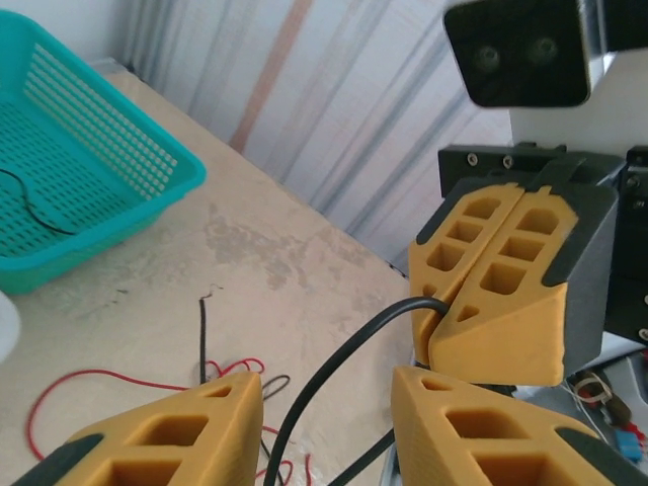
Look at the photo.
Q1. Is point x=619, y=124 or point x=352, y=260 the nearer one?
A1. point x=619, y=124

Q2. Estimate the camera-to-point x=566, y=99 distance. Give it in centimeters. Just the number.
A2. 12.4

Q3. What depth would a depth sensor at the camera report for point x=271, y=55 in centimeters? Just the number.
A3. 69.6

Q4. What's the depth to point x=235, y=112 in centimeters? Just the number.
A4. 77.9

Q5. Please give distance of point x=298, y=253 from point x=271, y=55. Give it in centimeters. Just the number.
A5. 35.7

